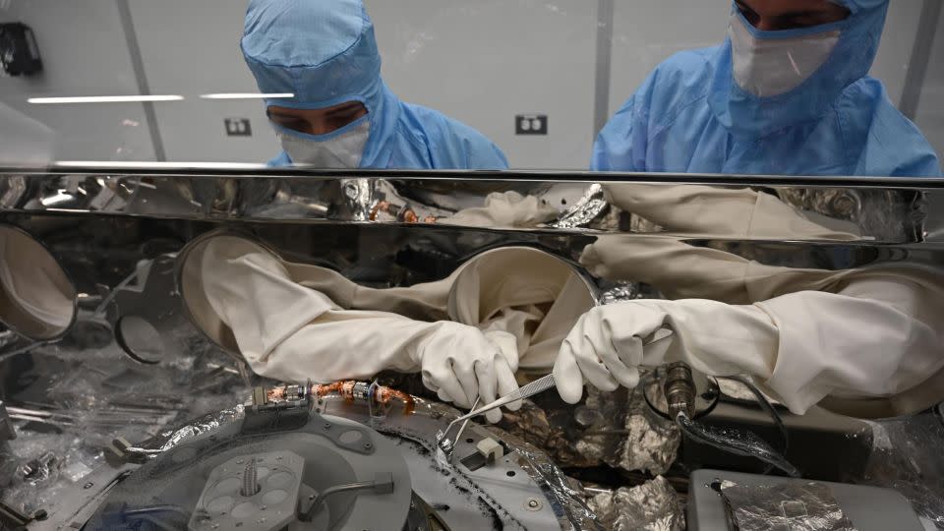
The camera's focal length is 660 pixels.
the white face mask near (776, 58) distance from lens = 90.0 cm
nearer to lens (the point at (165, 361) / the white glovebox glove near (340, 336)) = the white glovebox glove near (340, 336)
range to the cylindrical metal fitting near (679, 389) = 92.9 cm
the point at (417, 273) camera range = 101.9 cm
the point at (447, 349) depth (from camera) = 93.5 cm
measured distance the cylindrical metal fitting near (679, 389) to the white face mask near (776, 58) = 47.1 cm
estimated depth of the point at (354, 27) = 102.8 cm
